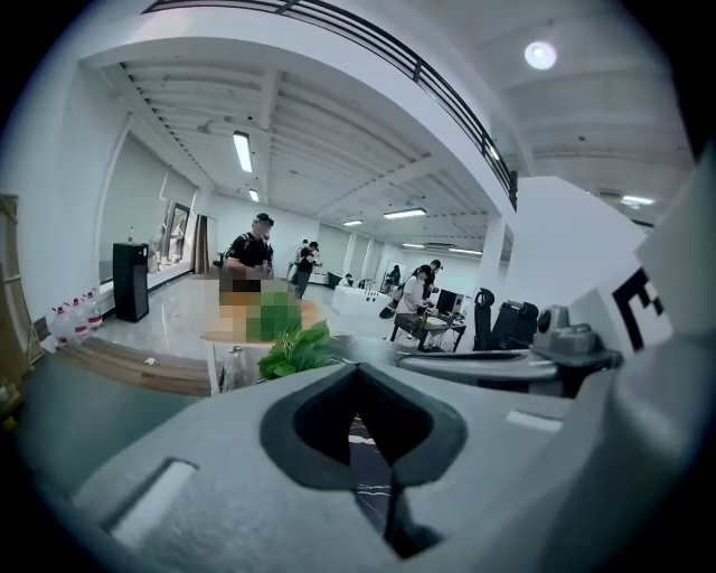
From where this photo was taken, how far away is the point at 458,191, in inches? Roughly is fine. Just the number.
94
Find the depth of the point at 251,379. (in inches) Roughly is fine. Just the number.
59
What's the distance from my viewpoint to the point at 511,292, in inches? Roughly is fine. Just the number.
105
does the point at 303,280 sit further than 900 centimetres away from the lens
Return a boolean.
false
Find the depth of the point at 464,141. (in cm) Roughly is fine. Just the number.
137
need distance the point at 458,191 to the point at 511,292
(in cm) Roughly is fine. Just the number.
222
